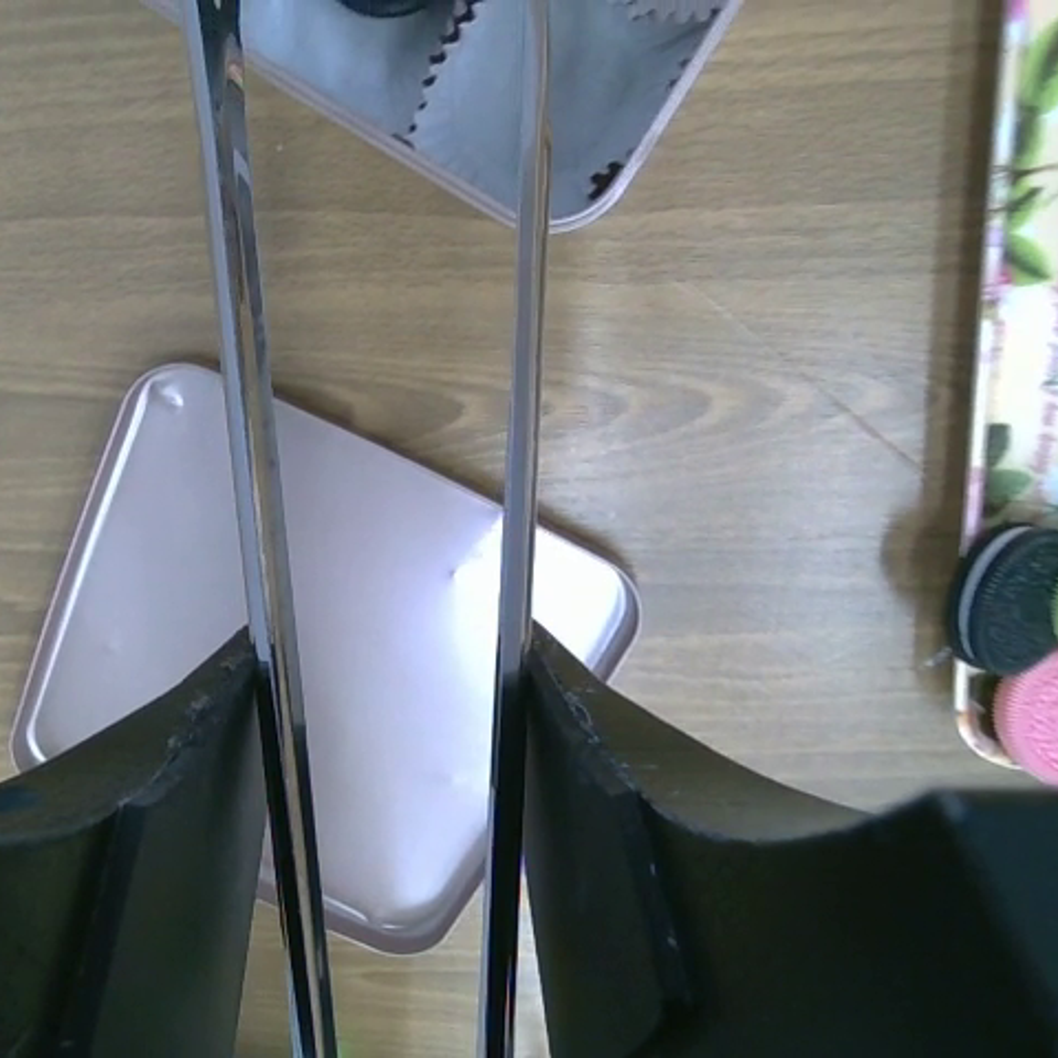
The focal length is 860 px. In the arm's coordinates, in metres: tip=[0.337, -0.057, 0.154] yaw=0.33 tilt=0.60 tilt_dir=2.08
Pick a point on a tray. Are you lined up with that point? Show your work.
Tray: at (391, 541)
Going straight down, the gripper lands at: (450, 465)
Offset right in the image ≈ -0.020 m
Offset up in the image ≈ -0.026 m
Image right, in the arm's axes = (cos(yaw), sin(yaw)) = (cos(0.33), sin(0.33)) = (0.946, 0.324)
Image up, in the arm's axes = (-sin(yaw), cos(yaw)) = (-0.324, 0.946)
Move = offset right × image right + offset up × image up = -0.020 × (0.946, 0.324) + (-0.026) × (-0.324, 0.946) = (-0.010, -0.031) m
Goal = tip + move = (0.337, -0.057) + (-0.010, -0.031) = (0.327, -0.088) m
Distance to move = √((-0.010)² + (-0.031)²) = 0.033 m
Lined up (within 0.02 m)? 0.033 ≥ 0.02, so no
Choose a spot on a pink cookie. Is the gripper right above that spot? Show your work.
Pink cookie: at (1043, 706)
Going straight down, the gripper lands at: (450, 465)
Offset right in the image ≈ 0.189 m
Offset up in the image ≈ -0.070 m
Image right, in the arm's axes = (cos(yaw), sin(yaw)) = (cos(0.33), sin(0.33)) = (0.946, 0.324)
Image up, in the arm's axes = (-sin(yaw), cos(yaw)) = (-0.324, 0.946)
Move = offset right × image right + offset up × image up = 0.189 × (0.946, 0.324) + (-0.070) × (-0.324, 0.946) = (0.201, -0.005) m
Goal = tip + move = (0.337, -0.057) + (0.201, -0.005) = (0.538, -0.062) m
Distance to move = √(0.201² + (-0.005)²) = 0.201 m
Lined up (within 0.02 m)? 0.201 ≥ 0.02, so no
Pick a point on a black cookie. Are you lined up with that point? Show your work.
Black cookie: at (1008, 574)
Going straight down, the gripper lands at: (450, 465)
Offset right in the image ≈ 0.164 m
Offset up in the image ≈ -0.022 m
Image right, in the arm's axes = (cos(yaw), sin(yaw)) = (cos(0.33), sin(0.33)) = (0.946, 0.324)
Image up, in the arm's axes = (-sin(yaw), cos(yaw)) = (-0.324, 0.946)
Move = offset right × image right + offset up × image up = 0.164 × (0.946, 0.324) + (-0.022) × (-0.324, 0.946) = (0.162, 0.032) m
Goal = tip + move = (0.337, -0.057) + (0.162, 0.032) = (0.499, -0.025) m
Distance to move = √(0.162² + 0.032²) = 0.165 m
Lined up (within 0.02 m)? 0.165 ≥ 0.02, so no
